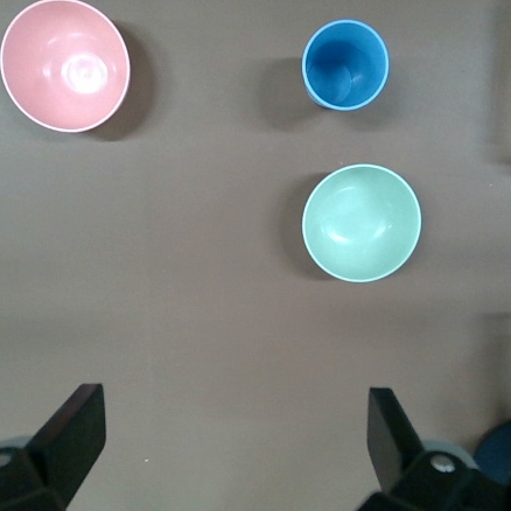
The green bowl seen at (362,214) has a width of 13.5 centimeters.
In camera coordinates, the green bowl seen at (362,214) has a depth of 56.0 centimeters.
